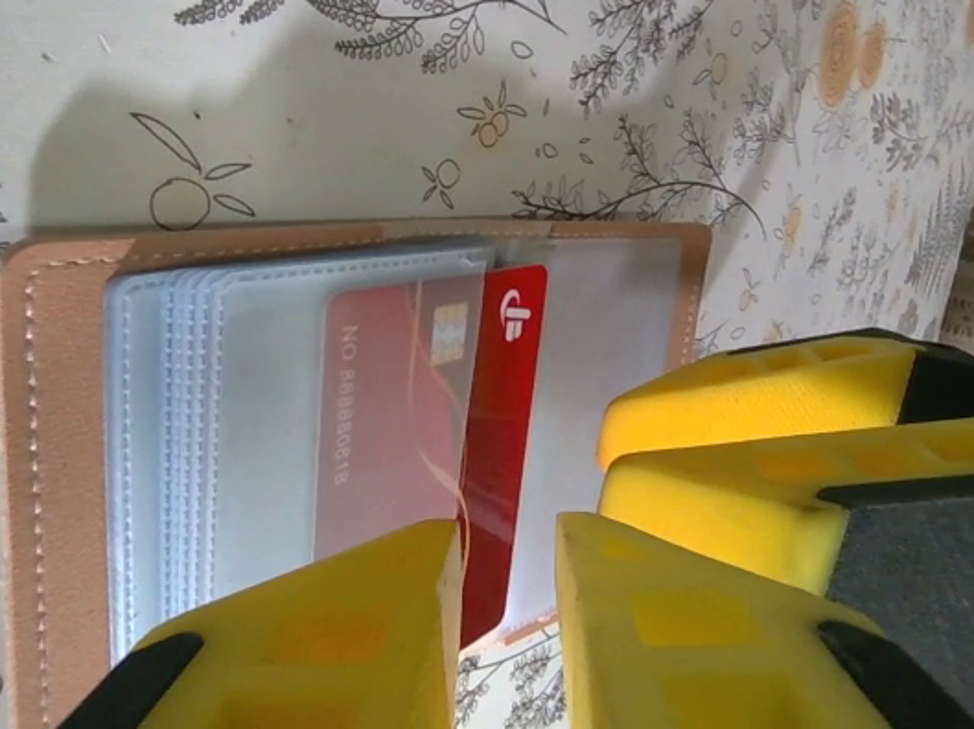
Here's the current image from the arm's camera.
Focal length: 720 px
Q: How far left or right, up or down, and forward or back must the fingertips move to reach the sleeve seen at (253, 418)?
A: 38 mm to the left, 8 mm up, 17 mm forward
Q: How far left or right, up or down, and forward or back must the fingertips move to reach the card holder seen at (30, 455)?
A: 62 mm to the left, 12 mm up, 4 mm forward
